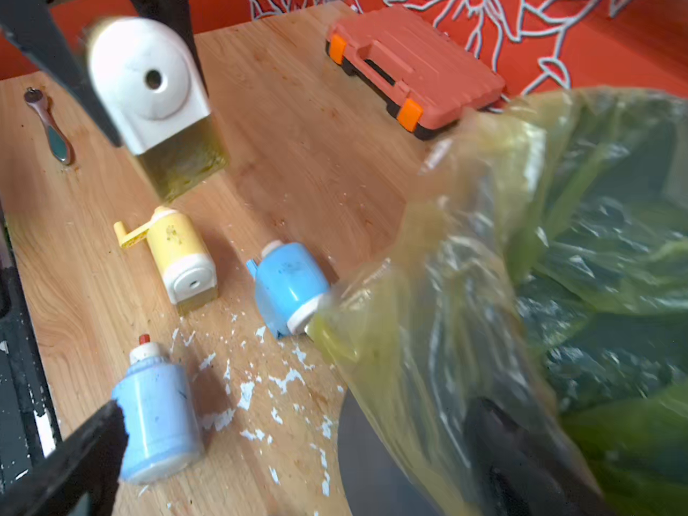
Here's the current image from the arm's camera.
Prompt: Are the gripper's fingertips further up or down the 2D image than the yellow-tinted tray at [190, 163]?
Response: Down.

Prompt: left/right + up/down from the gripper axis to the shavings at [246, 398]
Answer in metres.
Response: Left: 0.047 metres / down: 0.207 metres.

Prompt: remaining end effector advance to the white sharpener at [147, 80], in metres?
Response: About 0.105 metres.

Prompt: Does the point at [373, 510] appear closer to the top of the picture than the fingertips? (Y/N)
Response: N.

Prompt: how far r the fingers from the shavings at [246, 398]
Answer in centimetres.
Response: About 27.1 centimetres.

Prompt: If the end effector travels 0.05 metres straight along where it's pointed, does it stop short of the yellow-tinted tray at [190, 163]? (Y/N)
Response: Y.

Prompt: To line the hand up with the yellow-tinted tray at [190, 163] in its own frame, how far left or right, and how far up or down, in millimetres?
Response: Left: 57 millimetres / up: 25 millimetres.

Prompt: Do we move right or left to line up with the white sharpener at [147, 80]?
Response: Left.

